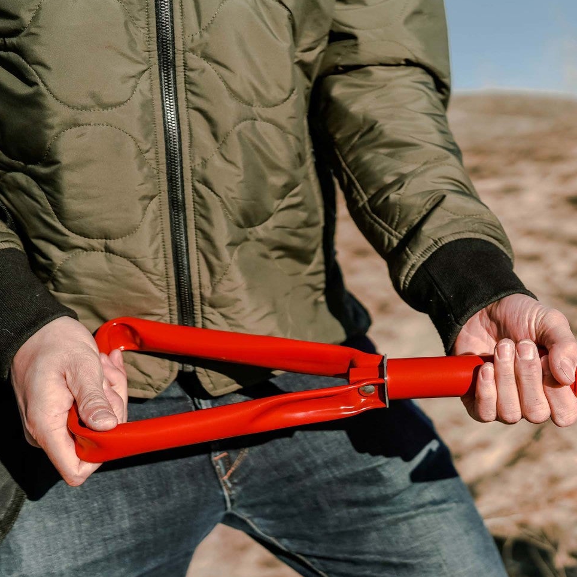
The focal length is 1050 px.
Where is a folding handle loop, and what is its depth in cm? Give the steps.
Location: (238, 411)
Edge pixels: (68, 411), (382, 373)
Size in the image = sqrt((382 - 68)**2 + (411 - 373)**2) = 316 px
True size ~ 21.5 cm
Distance = focal length * true size / size in the image = 1050 * 21.5 / 316 = 71.4 cm
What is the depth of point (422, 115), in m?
0.826
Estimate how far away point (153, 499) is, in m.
0.755
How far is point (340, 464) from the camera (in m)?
0.791
